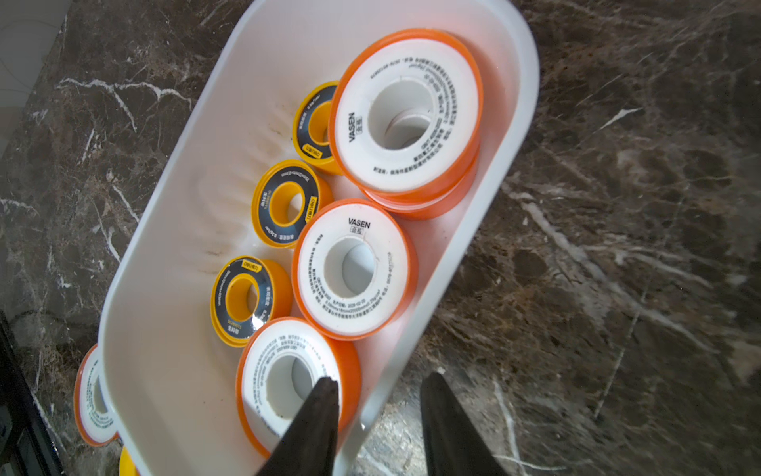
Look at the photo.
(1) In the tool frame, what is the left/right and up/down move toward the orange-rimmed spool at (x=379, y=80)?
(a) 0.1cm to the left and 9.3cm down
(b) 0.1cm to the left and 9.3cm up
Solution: b
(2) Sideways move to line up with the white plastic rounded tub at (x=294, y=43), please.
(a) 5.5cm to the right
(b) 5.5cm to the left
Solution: b
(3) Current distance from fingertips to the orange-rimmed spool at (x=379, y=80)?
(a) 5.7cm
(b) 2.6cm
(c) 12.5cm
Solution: c
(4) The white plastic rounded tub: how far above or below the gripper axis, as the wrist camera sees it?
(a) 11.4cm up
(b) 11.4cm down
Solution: a
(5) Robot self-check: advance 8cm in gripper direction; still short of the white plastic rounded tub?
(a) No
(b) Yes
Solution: b
